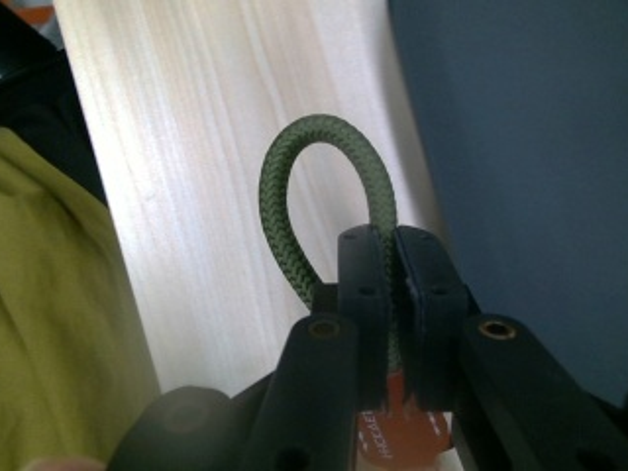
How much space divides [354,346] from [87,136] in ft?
0.892

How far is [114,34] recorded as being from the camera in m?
0.188

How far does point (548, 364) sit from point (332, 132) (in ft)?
0.213

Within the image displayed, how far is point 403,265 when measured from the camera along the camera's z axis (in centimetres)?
9.0

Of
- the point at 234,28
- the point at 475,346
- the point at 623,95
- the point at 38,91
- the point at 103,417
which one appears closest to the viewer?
the point at 475,346

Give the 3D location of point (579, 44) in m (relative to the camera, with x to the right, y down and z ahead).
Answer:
(0.099, -0.072, 0.151)

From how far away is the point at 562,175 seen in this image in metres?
0.153

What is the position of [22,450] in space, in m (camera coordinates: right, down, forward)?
(-0.149, 0.110, 0.230)

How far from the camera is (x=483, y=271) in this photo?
0.160m

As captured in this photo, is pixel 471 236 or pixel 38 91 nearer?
pixel 471 236

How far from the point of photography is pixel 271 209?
10.8cm

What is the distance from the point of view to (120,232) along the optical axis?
0.622 feet

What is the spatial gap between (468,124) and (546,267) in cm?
6.2

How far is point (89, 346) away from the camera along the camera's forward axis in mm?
234

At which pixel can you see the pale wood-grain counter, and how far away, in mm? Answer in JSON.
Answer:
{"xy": [187, 187], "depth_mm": 184}

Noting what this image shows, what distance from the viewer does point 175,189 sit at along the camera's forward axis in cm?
18.5

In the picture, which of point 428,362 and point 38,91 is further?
point 38,91

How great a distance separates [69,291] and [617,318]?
0.258m

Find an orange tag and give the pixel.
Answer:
(383, 430)
